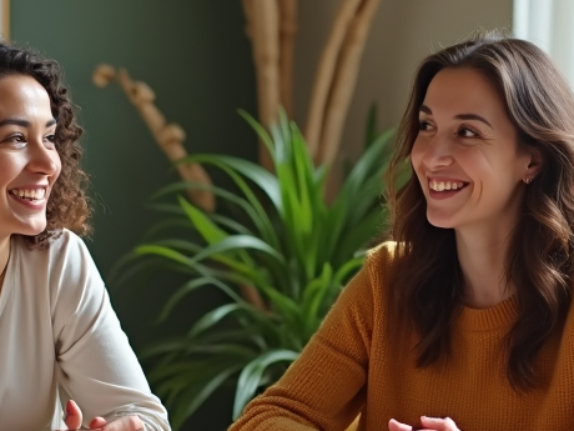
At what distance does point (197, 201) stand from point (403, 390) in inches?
77.3

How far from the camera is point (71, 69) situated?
160 inches

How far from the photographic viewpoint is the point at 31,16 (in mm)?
4037

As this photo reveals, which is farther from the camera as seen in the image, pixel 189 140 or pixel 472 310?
pixel 189 140

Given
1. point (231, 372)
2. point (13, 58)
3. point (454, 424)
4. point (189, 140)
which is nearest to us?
point (454, 424)

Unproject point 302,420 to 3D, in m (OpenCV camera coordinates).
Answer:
(0.02, 0.32, 2.15)

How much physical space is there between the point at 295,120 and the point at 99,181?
0.69 meters

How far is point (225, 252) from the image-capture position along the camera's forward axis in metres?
3.78

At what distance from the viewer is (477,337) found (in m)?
2.13

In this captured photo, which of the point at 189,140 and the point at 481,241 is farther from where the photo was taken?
the point at 189,140

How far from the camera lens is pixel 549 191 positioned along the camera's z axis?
222 centimetres

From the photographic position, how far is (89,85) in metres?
4.11

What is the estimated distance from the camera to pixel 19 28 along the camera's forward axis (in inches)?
158

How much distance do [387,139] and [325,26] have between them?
2.69 feet

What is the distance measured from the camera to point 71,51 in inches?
161

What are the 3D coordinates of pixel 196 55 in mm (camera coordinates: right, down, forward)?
(-281, -495, 4300)

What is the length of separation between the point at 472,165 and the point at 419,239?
0.19 m

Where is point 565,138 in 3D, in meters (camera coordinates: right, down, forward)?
(0.44, -0.12, 2.22)

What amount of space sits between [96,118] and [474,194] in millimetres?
2148

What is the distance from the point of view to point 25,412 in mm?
2247

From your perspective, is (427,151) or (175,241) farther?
(175,241)

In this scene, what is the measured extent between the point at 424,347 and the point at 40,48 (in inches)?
88.7

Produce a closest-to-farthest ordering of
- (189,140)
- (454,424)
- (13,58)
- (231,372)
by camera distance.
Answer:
(454,424) < (13,58) < (231,372) < (189,140)
